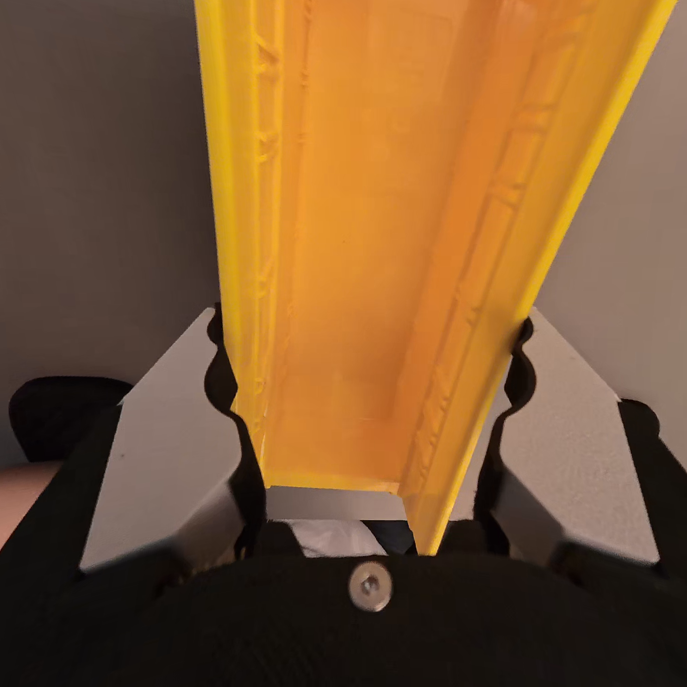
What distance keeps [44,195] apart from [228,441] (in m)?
0.293

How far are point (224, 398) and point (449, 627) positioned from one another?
0.078 meters

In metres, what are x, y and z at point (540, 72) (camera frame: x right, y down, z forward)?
(0.065, -0.089, 0.113)

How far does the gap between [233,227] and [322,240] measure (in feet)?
0.306

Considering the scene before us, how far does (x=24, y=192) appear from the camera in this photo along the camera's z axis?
0.272 m

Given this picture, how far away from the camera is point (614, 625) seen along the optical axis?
0.149 ft

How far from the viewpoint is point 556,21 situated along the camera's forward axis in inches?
4.19

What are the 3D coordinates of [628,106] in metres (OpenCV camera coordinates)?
(0.194, -0.160, 0.228)

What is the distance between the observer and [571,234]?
10.87 inches

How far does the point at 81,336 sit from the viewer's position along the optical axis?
13.18 inches

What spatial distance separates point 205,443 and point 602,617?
0.230 ft

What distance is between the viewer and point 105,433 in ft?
0.274

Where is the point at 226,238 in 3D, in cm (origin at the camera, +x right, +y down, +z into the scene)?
(-3.7, -3.4, 12.3)

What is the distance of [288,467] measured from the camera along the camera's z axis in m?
0.245

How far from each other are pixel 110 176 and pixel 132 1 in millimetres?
102

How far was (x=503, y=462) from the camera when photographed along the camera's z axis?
70mm

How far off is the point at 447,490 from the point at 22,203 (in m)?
0.334

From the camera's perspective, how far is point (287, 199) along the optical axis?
0.176 meters
